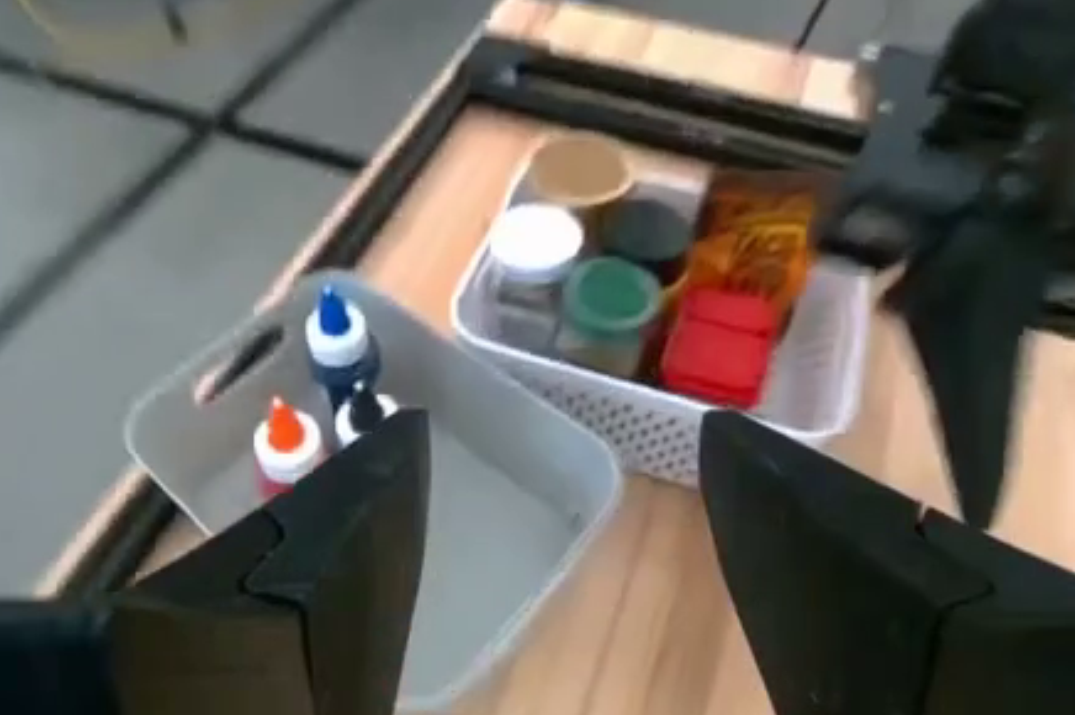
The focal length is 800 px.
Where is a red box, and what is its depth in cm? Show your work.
Pixel: (723, 329)
Edges: (672, 331), (767, 359)
Apparent size = √((767 − 672)² + (359 − 331)²) = 99 px
Real size ≈ 4.5 cm
Distance from the camera = focal length × real size / apparent size = 800 × 4.5 / 99 = 36.4 cm
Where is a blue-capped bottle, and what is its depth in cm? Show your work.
Pixel: (346, 353)
Edges: (310, 358), (369, 332)
Apparent size = √((369 − 310)² + (358 − 332)²) = 64 px
Real size ≈ 2.9 cm
Distance from the camera = focal length × real size / apparent size = 800 × 2.9 / 64 = 36.2 cm
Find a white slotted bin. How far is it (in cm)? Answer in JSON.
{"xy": [634, 415], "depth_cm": 38.3}
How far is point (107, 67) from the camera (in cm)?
215.7
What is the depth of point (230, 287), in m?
1.64
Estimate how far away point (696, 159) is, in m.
0.59
